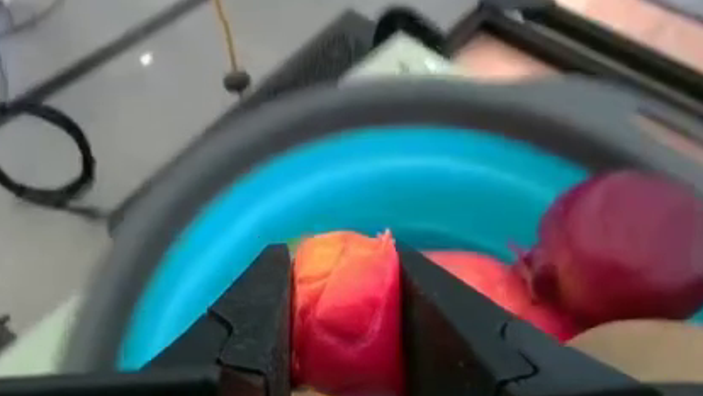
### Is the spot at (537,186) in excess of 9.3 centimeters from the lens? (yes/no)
yes

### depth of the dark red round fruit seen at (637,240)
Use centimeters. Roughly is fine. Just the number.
16

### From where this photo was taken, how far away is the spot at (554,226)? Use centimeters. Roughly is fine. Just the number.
16

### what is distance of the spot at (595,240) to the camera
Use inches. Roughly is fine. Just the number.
6

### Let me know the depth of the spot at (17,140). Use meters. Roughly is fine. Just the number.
1.42

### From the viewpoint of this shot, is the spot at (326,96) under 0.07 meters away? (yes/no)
no

